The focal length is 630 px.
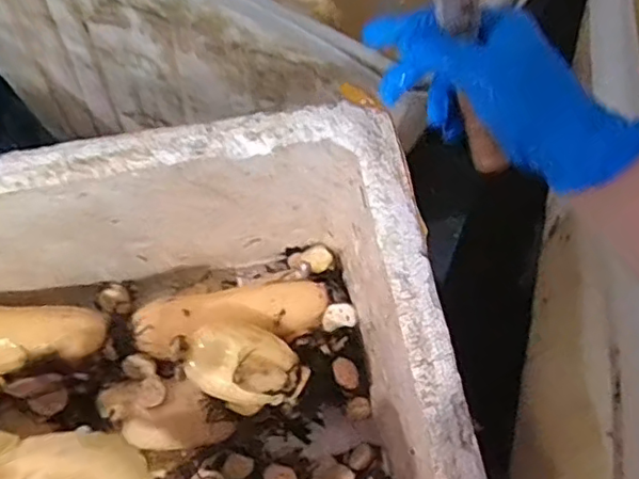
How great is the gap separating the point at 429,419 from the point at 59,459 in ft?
0.741

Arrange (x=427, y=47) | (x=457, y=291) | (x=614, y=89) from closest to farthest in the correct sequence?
(x=427, y=47) < (x=614, y=89) < (x=457, y=291)

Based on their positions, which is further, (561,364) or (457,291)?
(457,291)

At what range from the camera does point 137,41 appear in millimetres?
837

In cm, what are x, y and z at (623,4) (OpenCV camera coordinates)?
(36.4, -28.0, 75.7)

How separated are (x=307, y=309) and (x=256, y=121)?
0.761 feet

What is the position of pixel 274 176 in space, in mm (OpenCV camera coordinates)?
(-36, -50, 503)

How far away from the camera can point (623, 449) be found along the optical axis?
58.5 centimetres

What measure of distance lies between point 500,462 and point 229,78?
2.940 feet

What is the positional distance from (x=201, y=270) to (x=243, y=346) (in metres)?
0.156

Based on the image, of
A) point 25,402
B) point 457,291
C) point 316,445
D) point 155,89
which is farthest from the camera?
point 457,291

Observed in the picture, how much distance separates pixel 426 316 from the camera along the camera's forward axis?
413 mm

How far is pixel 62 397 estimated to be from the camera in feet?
1.932

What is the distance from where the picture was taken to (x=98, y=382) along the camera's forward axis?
61.4cm

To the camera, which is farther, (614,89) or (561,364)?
(561,364)

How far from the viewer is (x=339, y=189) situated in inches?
20.76

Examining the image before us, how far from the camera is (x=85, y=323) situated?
591 millimetres

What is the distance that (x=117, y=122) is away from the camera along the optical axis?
3.395 feet

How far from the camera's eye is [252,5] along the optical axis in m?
0.686

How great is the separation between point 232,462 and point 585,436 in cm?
49.1

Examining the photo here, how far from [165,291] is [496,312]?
0.788 meters

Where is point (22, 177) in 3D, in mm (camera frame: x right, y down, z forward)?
(-202, -42, 435)

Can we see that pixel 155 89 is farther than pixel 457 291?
No
